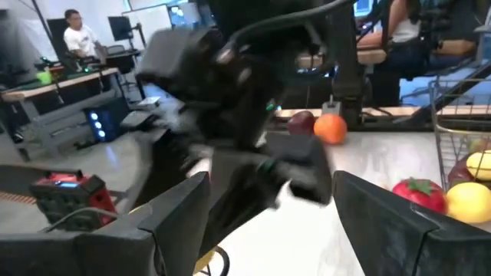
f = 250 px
Prompt: Which half of the photo could you skip when looking for the yellow lemon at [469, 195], left or right?
Response: left

Prompt: Would shoving the yellow lemon rightward bring it closer to the middle of the picture?
Response: no

Prompt: Of the gripper's right or left sides in the wrist camera view, which one has the round red toy fruit at [420, 191]?
Response: right

